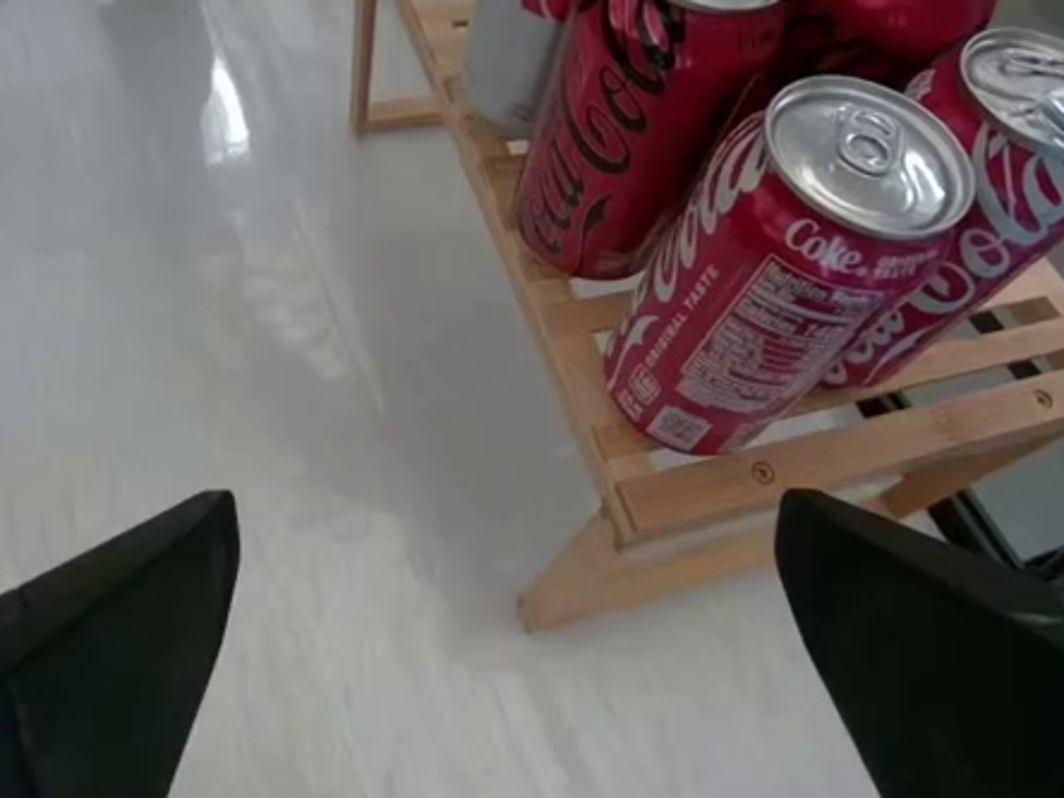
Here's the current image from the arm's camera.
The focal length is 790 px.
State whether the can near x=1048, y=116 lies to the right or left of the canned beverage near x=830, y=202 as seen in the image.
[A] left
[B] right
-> B
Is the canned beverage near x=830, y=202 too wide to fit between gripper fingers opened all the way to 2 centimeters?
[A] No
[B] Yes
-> B
